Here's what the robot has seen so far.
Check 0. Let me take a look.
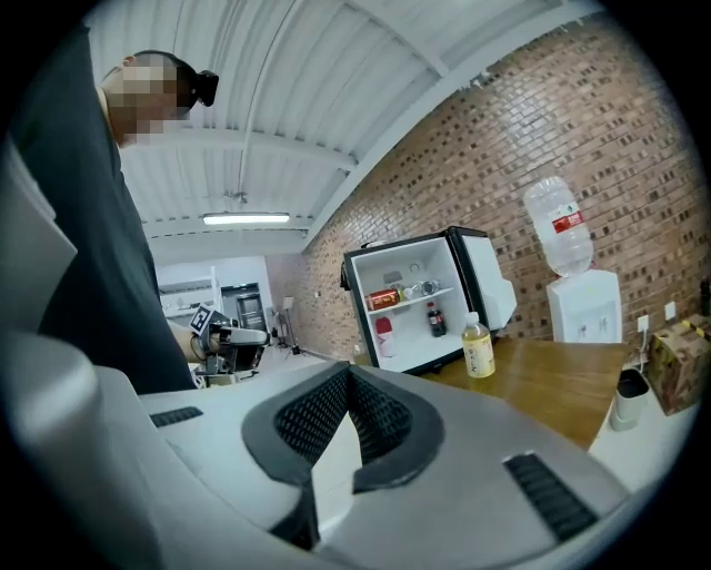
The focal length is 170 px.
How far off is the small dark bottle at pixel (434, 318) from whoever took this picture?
Around 28.7 inches.
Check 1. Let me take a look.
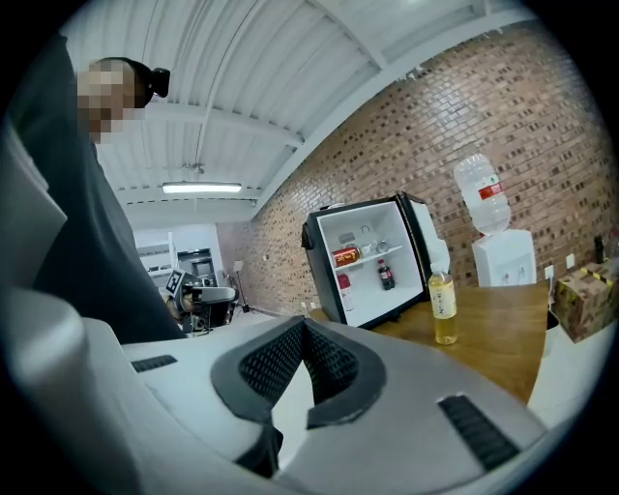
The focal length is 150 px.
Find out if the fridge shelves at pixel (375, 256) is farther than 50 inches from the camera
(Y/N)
N
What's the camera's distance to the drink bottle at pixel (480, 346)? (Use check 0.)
Somewhere near 11.6 inches.
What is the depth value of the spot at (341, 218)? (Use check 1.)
Around 24.7 inches.
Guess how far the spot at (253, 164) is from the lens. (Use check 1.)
95.2 inches or so.
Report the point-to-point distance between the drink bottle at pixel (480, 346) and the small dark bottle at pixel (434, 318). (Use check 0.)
I get 17.7 inches.
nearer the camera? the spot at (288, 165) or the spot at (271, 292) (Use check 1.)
The spot at (288, 165) is nearer the lens.
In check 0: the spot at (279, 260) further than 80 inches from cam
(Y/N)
Y
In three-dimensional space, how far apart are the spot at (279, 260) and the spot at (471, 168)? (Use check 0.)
Roughly 189.4 inches.
